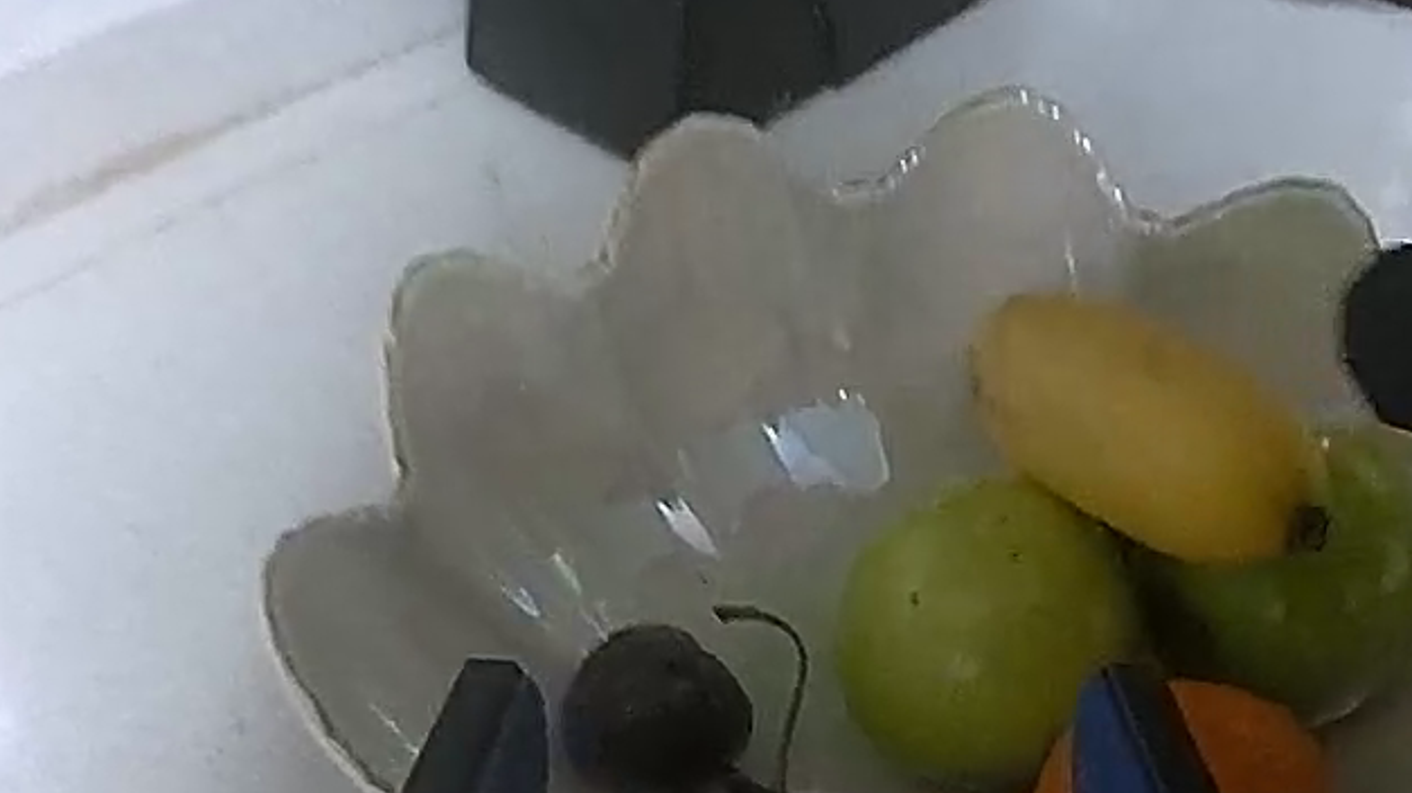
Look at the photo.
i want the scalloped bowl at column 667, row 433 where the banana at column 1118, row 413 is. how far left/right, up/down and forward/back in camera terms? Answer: Right: 2.7 in; up: 0.2 in; back: 2.0 in.
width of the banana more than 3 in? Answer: No.
